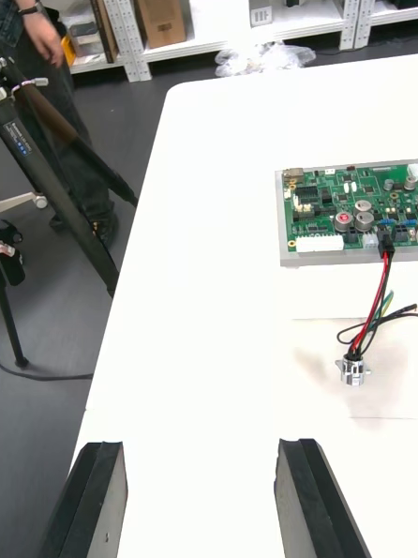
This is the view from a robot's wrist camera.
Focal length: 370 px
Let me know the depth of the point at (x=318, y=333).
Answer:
52.4 cm
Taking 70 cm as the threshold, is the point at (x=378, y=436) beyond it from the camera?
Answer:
no
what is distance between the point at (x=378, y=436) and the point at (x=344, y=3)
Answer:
265.7 cm
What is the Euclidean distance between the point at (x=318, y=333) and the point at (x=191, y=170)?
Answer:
44.8 cm
